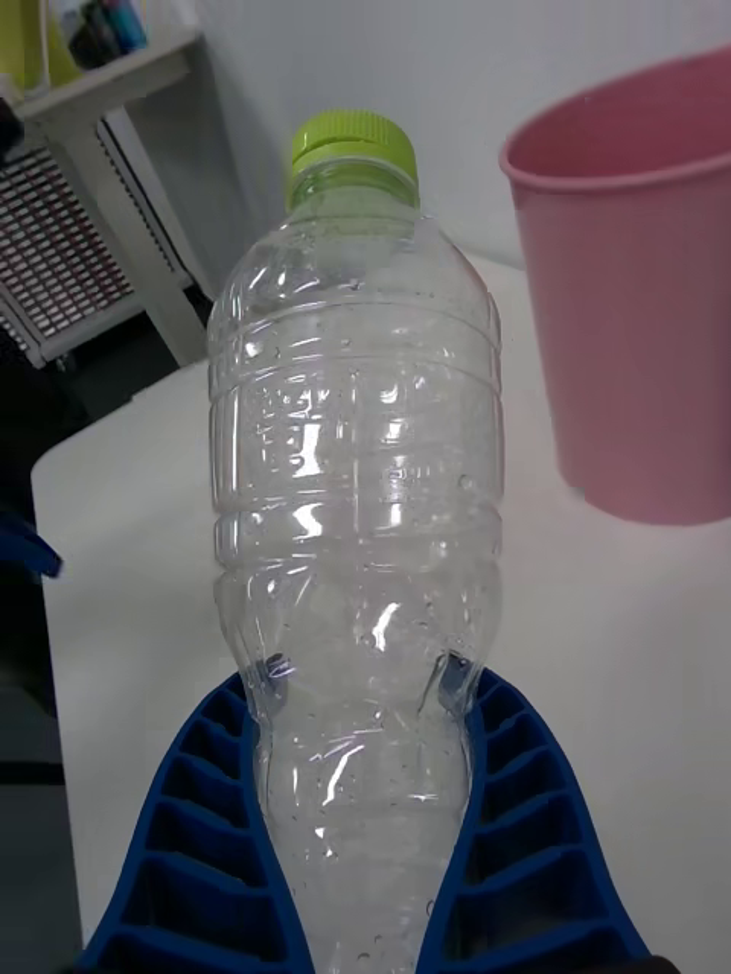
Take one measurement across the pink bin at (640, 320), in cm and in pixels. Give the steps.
Actual span: about 25.9 cm
Opposite edges: (615, 79), (615, 515)
Apparent span = 515 - 79 = 436 px
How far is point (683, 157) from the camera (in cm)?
35.3
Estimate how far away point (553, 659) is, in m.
0.34
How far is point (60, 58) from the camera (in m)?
1.35
